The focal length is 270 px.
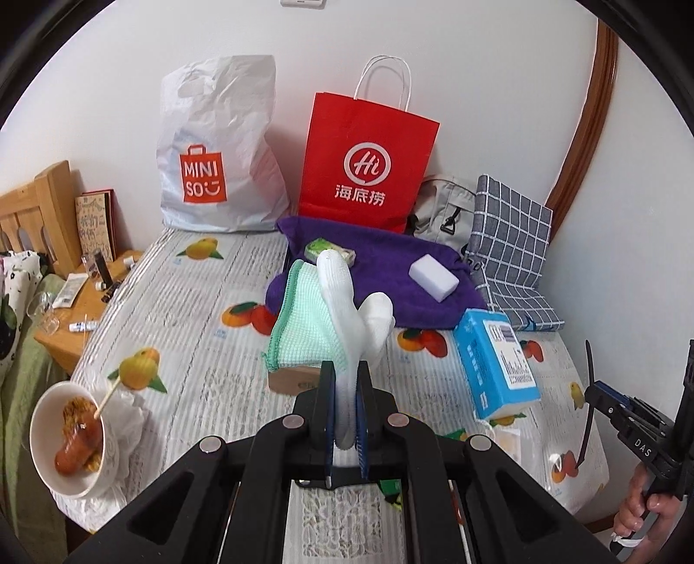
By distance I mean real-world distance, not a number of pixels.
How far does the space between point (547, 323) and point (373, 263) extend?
16.03 inches

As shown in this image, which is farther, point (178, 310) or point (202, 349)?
point (178, 310)

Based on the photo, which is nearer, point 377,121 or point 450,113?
point 377,121

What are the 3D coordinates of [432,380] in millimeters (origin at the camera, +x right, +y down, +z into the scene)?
(122, 107, 339)

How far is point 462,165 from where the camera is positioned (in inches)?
21.73

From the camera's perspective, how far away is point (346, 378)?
0.112 metres

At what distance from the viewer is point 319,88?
1.375ft

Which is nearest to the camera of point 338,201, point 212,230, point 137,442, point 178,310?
point 137,442

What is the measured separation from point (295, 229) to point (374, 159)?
0.636 feet

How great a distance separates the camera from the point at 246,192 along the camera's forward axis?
38.9cm

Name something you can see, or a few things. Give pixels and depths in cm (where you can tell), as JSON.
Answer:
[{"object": "towel", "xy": [390, 277], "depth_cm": 46.7}, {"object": "bowl", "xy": [47, 464]}, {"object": "tissue pack", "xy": [495, 368], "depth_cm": 29.7}, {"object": "sponge", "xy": [434, 277], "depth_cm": 44.2}]

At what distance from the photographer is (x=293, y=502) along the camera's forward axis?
20.0 cm

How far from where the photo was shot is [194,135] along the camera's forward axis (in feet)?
0.975

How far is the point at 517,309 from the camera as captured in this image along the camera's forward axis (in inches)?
18.10

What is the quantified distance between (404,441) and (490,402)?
0.964 ft

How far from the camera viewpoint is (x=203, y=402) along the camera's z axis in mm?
250

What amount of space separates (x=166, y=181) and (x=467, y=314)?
55.2 cm

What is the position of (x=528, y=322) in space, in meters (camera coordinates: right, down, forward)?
(0.371, 0.042, 0.438)
